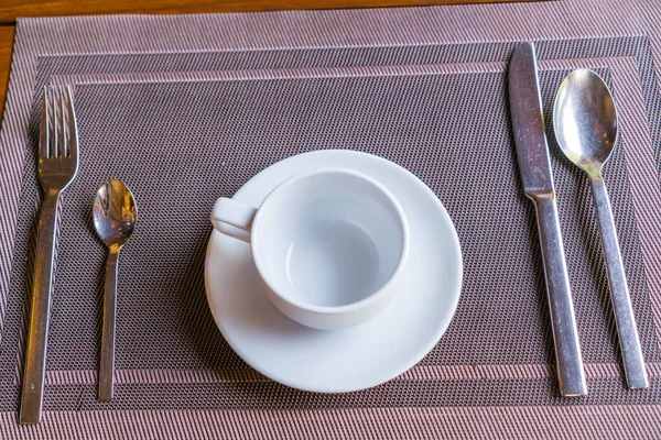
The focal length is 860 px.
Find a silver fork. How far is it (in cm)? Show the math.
Position in the image: (45, 234)
Opposite edges: (29, 422), (58, 86)
Span in the image = sqrt((58 - 29)^2 + (422 - 86)^2) = 337 px
Physical span: about 20.4 cm
Depth = focal length * physical span / span in the image = 860 * 20.4 / 337 = 52.1 cm
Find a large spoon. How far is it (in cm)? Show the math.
Position in the image: (591, 155)
Opposite edges: (575, 72), (639, 386)
Span in the image = sqrt((639 - 575)^2 + (386 - 72)^2) = 320 px
Physical span: about 19.3 cm
Depth = focal length * physical span / span in the image = 860 * 19.3 / 320 = 51.9 cm
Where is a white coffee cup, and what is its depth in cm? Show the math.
Position in the image: (324, 245)
Opposite edges: (214, 206), (399, 274)
Span in the image = sqrt((399 - 214)^2 + (274 - 206)^2) = 197 px
Physical span: about 10.5 cm
Depth = focal length * physical span / span in the image = 860 * 10.5 / 197 = 45.8 cm
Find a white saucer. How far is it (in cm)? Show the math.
Position in the image: (355, 343)
Opposite edges: (220, 330), (461, 251)
Span in the image = sqrt((461 - 220)^2 + (330 - 251)^2) = 254 px
Physical span: about 13.3 cm
Depth = focal length * physical span / span in the image = 860 * 13.3 / 254 = 45.0 cm
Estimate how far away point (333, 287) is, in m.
0.46
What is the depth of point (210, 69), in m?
0.55
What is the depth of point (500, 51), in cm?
54.4
